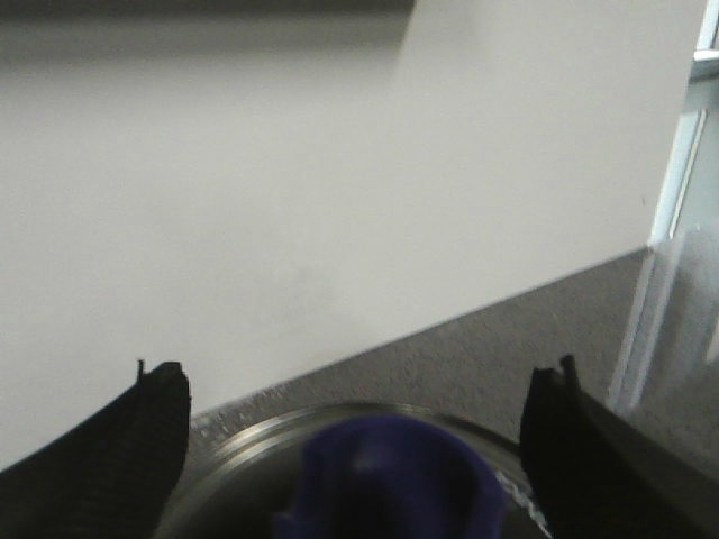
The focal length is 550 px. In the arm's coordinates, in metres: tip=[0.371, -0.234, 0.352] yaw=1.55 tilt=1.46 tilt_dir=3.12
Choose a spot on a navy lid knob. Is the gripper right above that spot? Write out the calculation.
Navy lid knob: pixel (388, 478)
Where the gripper would land: below the image
Gap right in the image: about 0.011 m
Gap up in the image: about 0.024 m
Image right, in the arm's axes = (cos(yaw), sin(yaw)) = (cos(1.55), sin(1.55)) = (0.021, 1.000)
Image up, in the arm's axes = (-sin(yaw), cos(yaw)) = (-1.000, 0.021)
Move = gap right * image right + gap up * image up = 0.011 * (0.021, 1.000) + 0.024 * (-1.000, 0.021) = (-0.024, 0.012) m
Goal = tip + move = (0.371, -0.234) + (-0.024, 0.012) = (0.347, -0.222) m
Length of the move = sqrt((-0.024)^2 + 0.012^2) = 0.027 m
Lined up (within 0.02 m)? 0.027 >= 0.02, so no
